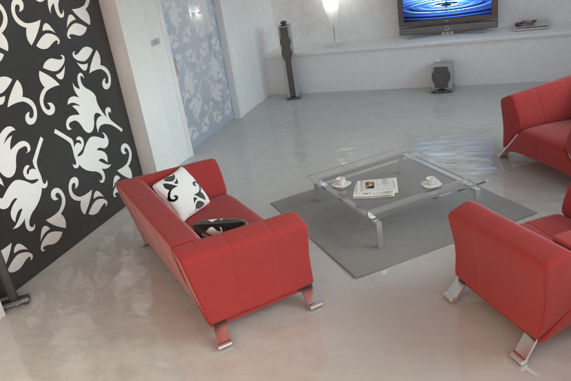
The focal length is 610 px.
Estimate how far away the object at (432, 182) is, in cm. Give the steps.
Edge pixels: (420, 182), (441, 182)
True size ≈ 17.4 cm
Apparent size = 441 - 420 = 21 px
Depth = focal length × true size / apparent size = 610 × 17.4 / 21 = 505.4 cm
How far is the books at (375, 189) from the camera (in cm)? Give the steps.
Edge pixels: (354, 190), (397, 186)
True size ≈ 37.4 cm
Apparent size = √((397 - 354)² + (190 - 186)²) = 43 px
Depth = focal length × true size / apparent size = 610 × 37.4 / 43 = 530.6 cm
